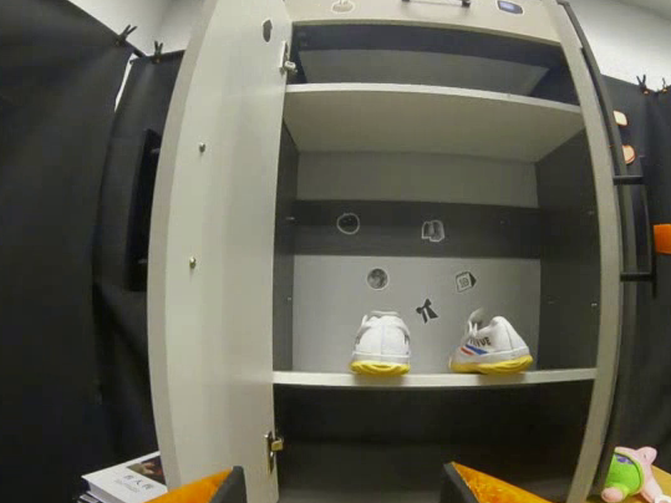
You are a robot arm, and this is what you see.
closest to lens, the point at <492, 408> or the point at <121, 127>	The point at <492, 408>.
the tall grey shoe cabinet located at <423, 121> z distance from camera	611 millimetres.
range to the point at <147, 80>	1044 millimetres.
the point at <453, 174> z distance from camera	749 millimetres.
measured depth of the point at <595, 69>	461 millimetres.
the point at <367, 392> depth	679 millimetres.
